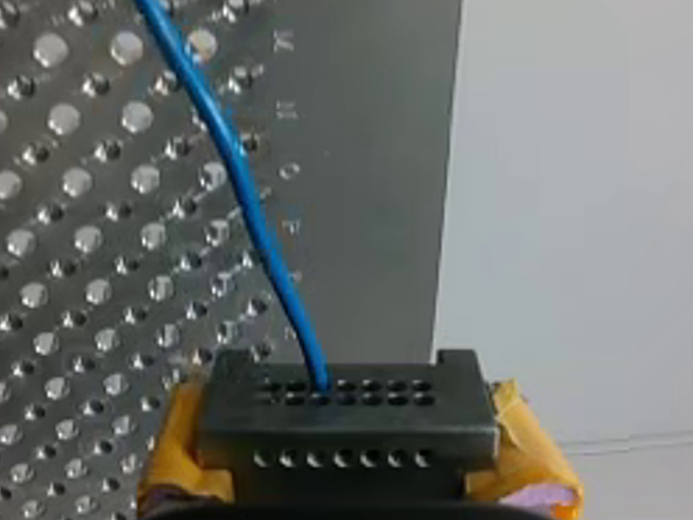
| depth to the spot at pixel 574,79 (inches) | 38.2 |
| closest to lens, the spot at pixel 331,437 or the spot at pixel 149,219 | spot at pixel 331,437 |
| estimated 3D distance, the spot at pixel 574,79 to the spot at pixel 331,437 (inches) | 36.4 |
